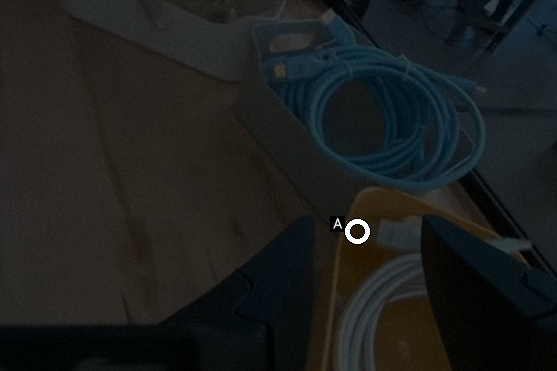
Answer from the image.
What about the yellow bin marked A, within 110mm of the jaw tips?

no

